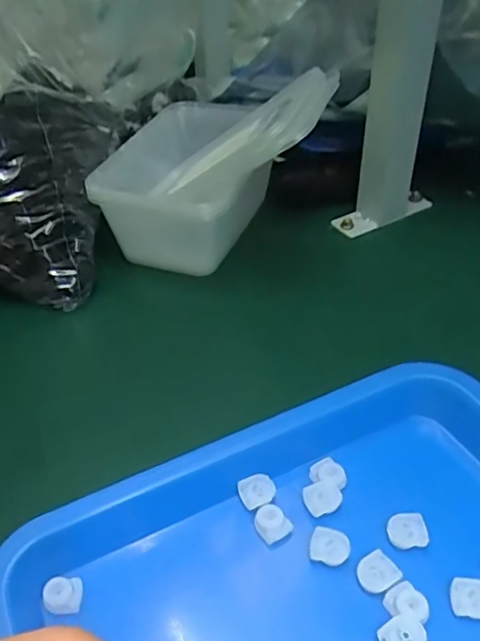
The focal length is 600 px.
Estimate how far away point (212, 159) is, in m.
0.431
